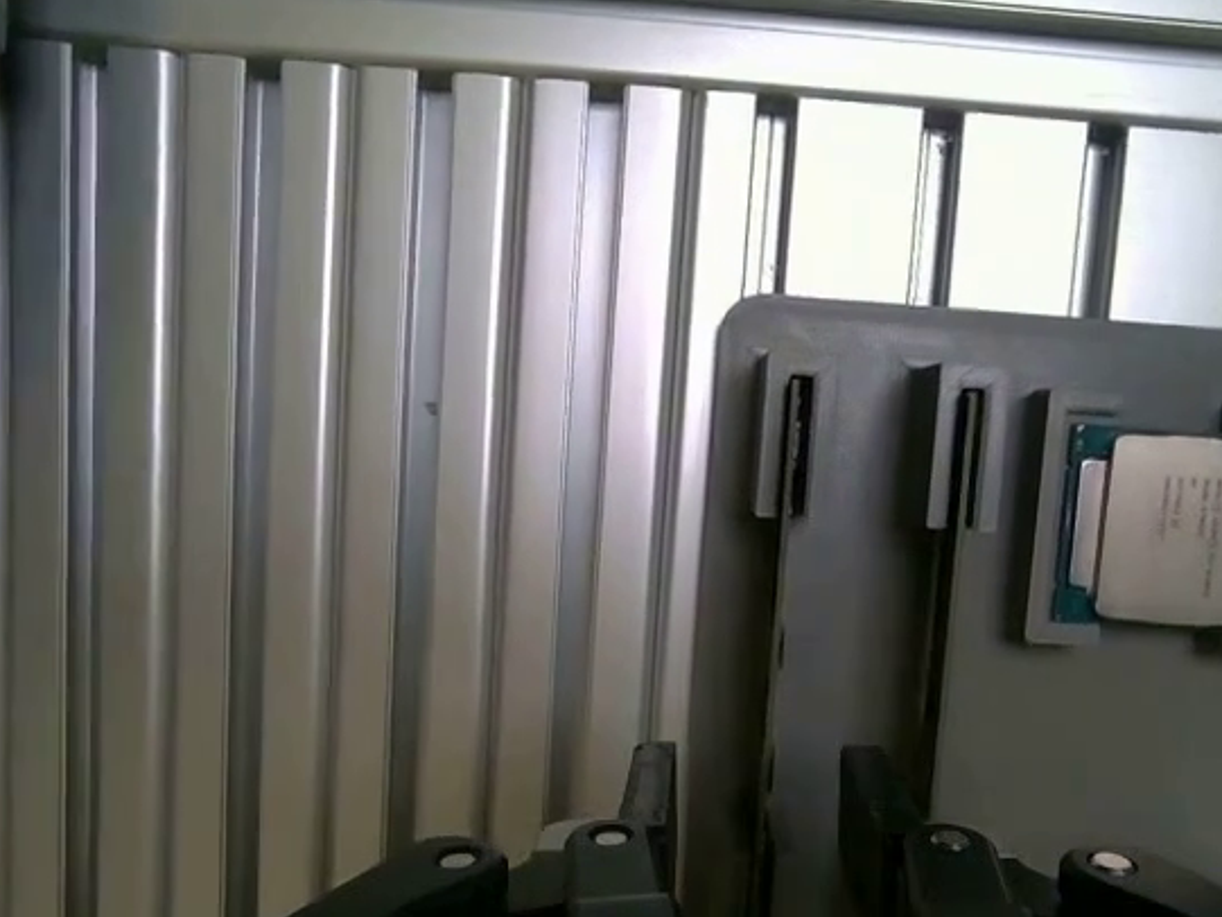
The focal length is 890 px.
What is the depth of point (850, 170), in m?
0.209
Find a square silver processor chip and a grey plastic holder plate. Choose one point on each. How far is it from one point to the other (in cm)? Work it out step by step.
Square silver processor chip: pixel (1189, 500), depth: about 19.6 cm
Grey plastic holder plate: pixel (1209, 755), depth: about 21.5 cm
Gap across the image: about 6.4 cm
Depth gap = 21.5 - 19.6 = 1.9 cm
Straight-line distance = sqrt(gap across the image^2 + depth gap^2) = sqrt(6.4^2 + 1.9^2) = 6.7 cm
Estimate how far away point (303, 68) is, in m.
0.205
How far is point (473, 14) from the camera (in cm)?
20.5
